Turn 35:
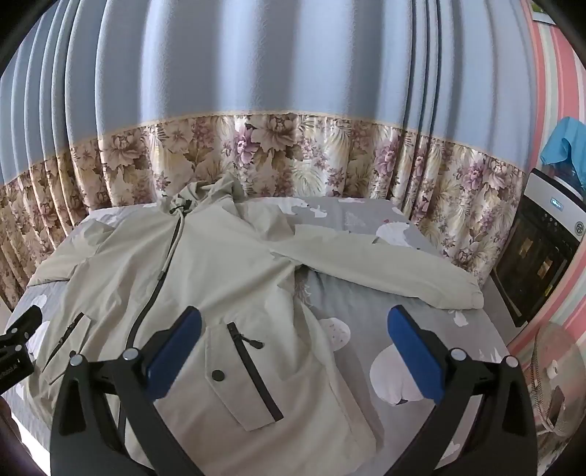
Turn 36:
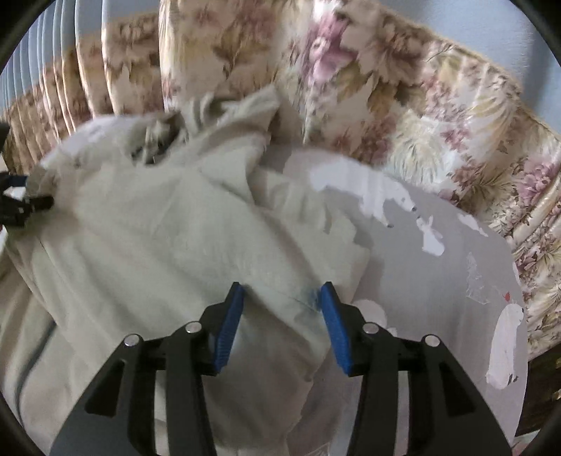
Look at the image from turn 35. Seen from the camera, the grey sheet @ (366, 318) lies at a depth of 30.4cm.
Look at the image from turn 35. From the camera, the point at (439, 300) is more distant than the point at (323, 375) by 11.9cm.
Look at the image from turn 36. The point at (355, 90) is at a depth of 25.6cm.
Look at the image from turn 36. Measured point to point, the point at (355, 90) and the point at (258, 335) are 32.5cm apart.
